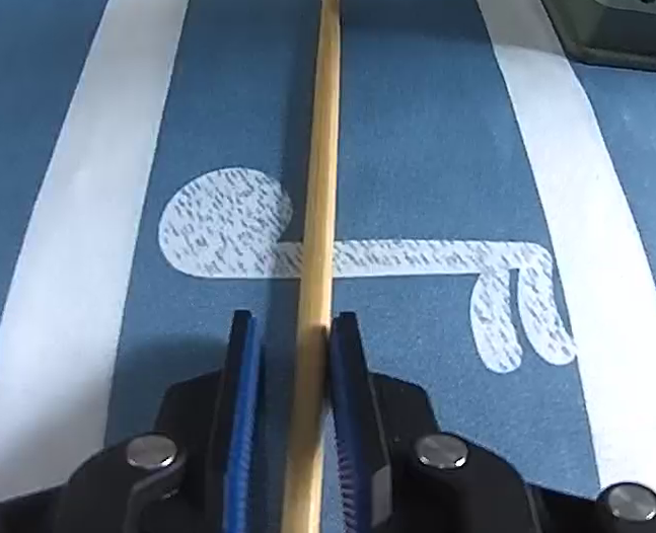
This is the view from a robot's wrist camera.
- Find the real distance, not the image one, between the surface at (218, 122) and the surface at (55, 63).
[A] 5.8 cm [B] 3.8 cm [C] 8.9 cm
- A
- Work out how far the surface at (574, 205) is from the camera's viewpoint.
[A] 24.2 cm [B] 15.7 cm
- B
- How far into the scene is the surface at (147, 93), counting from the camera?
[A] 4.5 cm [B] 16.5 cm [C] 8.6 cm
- B
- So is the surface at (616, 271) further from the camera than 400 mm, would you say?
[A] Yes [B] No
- B
